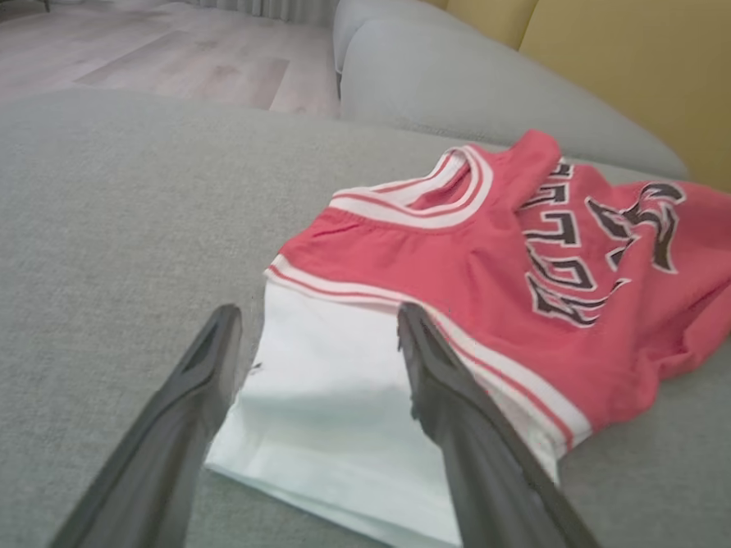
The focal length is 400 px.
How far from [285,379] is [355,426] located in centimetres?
3.5

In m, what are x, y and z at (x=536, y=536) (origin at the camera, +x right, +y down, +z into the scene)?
(0.024, 0.036, 0.056)

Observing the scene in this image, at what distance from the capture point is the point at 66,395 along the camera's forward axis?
0.142 metres

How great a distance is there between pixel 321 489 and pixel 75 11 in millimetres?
3208

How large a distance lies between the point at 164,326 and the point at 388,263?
0.122m

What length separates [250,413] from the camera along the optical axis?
15.5 centimetres

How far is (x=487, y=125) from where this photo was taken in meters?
0.650

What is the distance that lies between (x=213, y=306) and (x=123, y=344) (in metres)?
0.043

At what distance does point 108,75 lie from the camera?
57.98 inches

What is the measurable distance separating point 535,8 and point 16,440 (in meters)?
1.827

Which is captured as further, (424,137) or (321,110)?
(321,110)

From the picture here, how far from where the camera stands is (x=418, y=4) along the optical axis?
2103mm

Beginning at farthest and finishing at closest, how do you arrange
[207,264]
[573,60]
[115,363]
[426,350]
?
[573,60] > [207,264] > [115,363] > [426,350]

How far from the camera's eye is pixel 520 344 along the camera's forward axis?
19.7cm

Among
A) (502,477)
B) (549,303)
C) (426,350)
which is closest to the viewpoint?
(502,477)

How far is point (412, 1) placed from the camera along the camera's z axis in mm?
2227

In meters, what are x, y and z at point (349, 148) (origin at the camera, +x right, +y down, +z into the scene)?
(-0.015, -0.111, 0.356)

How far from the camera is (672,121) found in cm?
84.3

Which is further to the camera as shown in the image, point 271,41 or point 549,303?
point 271,41

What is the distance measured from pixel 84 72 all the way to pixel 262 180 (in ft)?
5.624

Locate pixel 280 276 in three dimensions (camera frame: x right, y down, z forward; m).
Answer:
(-0.043, 0.001, 0.199)

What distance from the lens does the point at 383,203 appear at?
25.5 centimetres

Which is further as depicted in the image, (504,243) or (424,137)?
(424,137)
